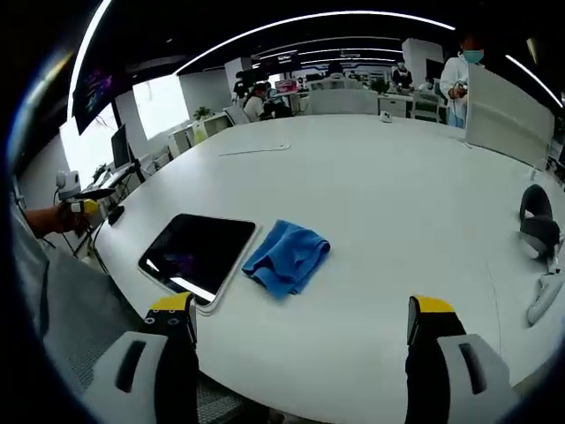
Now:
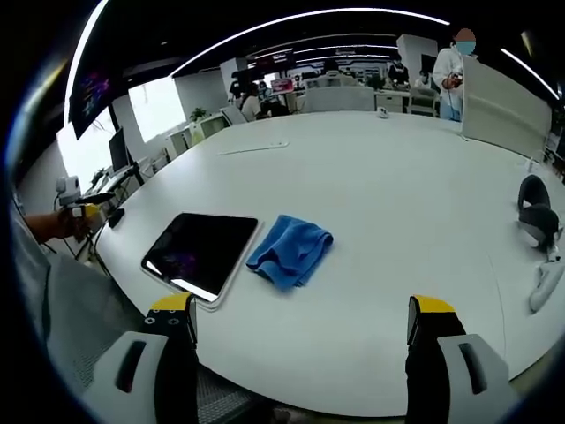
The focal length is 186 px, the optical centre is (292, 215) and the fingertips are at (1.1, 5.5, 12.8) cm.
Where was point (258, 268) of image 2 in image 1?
[253, 275]
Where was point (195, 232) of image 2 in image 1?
[194, 233]
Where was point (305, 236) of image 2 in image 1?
[302, 243]
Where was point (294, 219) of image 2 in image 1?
[291, 225]
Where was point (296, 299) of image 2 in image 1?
[291, 306]
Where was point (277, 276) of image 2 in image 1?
[272, 284]
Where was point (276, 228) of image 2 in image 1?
[273, 234]
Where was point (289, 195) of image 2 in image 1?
[287, 199]
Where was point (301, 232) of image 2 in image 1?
[298, 238]
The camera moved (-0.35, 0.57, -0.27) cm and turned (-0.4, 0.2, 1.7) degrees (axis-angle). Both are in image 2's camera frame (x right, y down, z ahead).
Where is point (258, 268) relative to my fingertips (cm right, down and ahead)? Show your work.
Match in image 1: (253, 275)
Lens distortion: small
With the camera's turn undone = (253, 275) rotated by (0.4, -0.2, -1.7) degrees = (254, 275)
Parallax in y = 275 - 268 = 7 px, too small to triangulate
Estimated depth ~ 21.7 cm
Right of the camera ~ -4.1 cm
Down from the camera ~ 6.5 cm
Offset = (right, down, depth) - fingertips = (-4.1, 6.5, 21.7) - (1.1, 5.5, 12.8) = (-5.2, 1.0, 8.9) cm
Between the fingers? no
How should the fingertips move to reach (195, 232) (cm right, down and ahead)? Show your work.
Match in image 1: (194, 233)
Lens distortion: small
With the camera's turn undone = (194, 233) rotated by (0.4, -0.2, -1.7) degrees = (194, 235)
Parallax in y = 235 - 232 = 3 px, too small to triangulate
Estimated depth ~ 30.8 cm
Right of the camera ~ -17.8 cm
Down from the camera ~ 3.2 cm
Offset = (right, down, depth) - fingertips = (-17.8, 3.2, 30.8) - (1.1, 5.5, 12.8) = (-18.9, -2.3, 18.0) cm
Between the fingers? no
